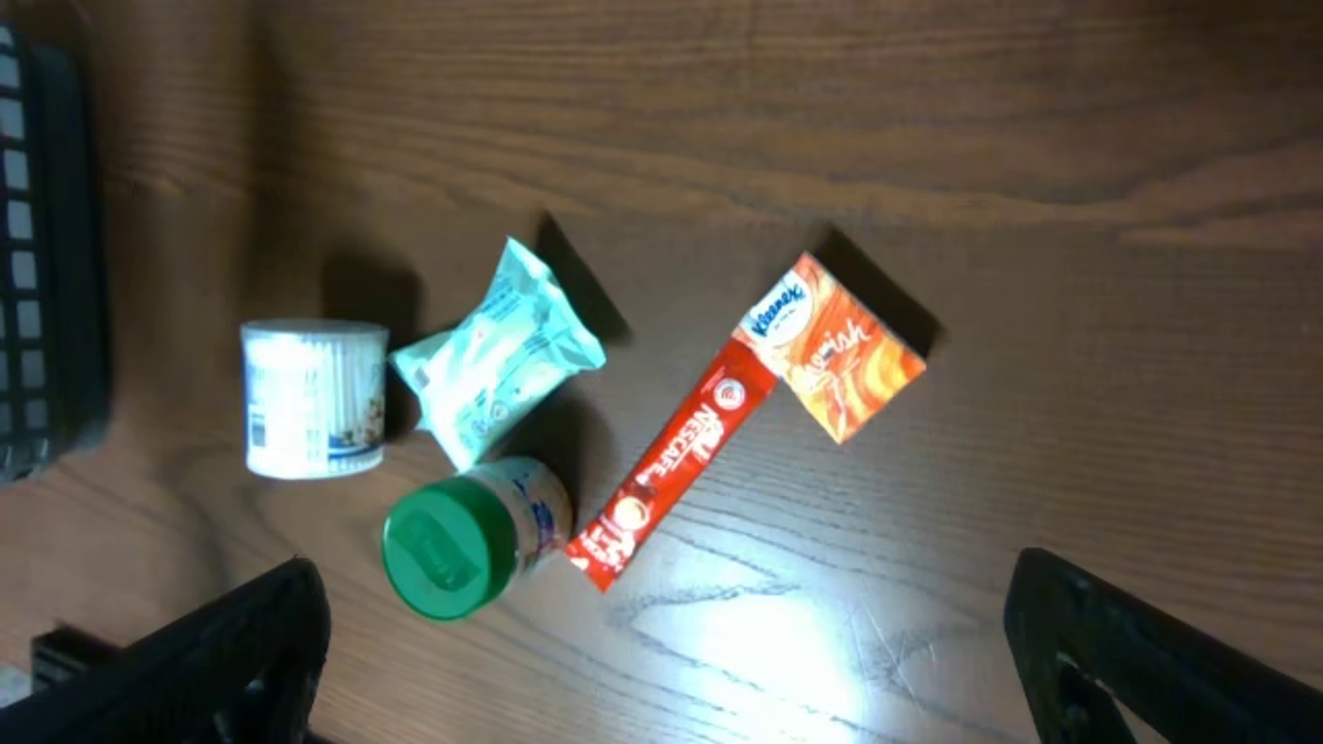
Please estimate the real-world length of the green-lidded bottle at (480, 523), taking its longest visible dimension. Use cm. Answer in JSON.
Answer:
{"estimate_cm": 9.7}
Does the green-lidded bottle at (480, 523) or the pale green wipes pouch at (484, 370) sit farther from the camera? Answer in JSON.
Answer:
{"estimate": "pale green wipes pouch"}
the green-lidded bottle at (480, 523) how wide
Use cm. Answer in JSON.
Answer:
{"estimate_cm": 5.7}
